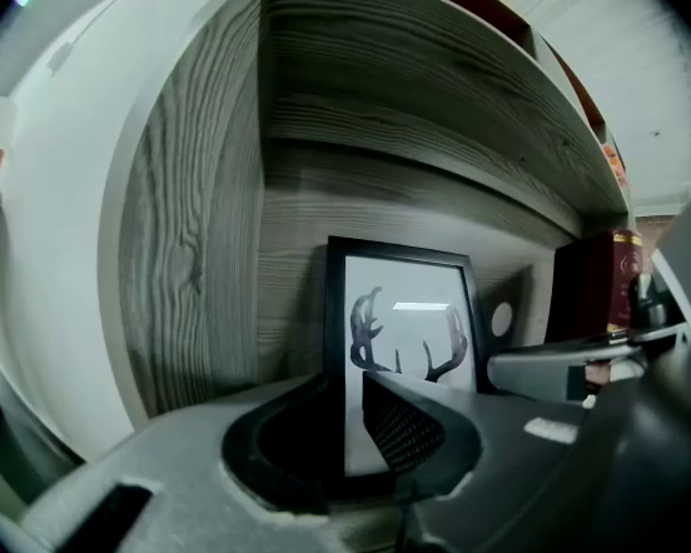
From the lens, the grey wood side wall seen at 190,254 is about 6.1 centimeters away.
The surface at 393,158 lies at roughly 17.0 centimeters from the camera.
Seen from the camera, of the surface at 461,189 and the surface at 229,332 the further one is the surface at 461,189.
The actual distance between the surface at 366,177 and the surface at 443,359 is close to 18.0 centimeters.
Straight-line distance, the surface at 461,189 to the grey wood side wall seen at 190,254: 25.3 centimeters.
The surface at 326,205 lies at roughly 16.7 centimeters from the camera.
